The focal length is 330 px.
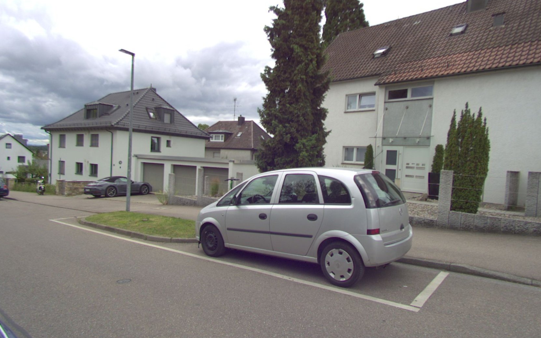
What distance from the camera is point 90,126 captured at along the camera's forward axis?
1210 inches

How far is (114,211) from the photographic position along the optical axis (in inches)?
571

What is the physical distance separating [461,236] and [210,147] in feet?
133

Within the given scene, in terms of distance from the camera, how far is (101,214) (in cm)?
1343

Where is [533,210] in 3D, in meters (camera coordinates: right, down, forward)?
(8.84, 1.34, 11.24)

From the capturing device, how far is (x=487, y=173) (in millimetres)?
9126

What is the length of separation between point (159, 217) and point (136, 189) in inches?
461

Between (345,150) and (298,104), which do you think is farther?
(345,150)

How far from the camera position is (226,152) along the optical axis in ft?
144

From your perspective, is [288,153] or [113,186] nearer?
[288,153]

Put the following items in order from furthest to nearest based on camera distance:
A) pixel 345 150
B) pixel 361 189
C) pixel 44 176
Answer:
pixel 44 176 > pixel 345 150 > pixel 361 189

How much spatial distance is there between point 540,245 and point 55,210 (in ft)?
60.8

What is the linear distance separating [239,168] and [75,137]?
21285 millimetres

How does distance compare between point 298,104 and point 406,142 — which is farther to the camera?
point 406,142

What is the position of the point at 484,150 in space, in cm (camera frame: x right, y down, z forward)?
(589, -50, 916)

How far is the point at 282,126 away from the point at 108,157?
863 inches

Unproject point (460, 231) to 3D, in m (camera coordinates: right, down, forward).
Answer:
(4.47, 1.43, 7.81)

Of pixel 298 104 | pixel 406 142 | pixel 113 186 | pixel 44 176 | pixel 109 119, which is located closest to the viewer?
pixel 298 104

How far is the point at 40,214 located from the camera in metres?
14.2

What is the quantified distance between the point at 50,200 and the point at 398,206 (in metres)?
25.3

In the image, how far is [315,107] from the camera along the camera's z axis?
13.0 metres

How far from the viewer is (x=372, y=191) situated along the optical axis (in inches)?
172

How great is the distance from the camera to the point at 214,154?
45448 mm
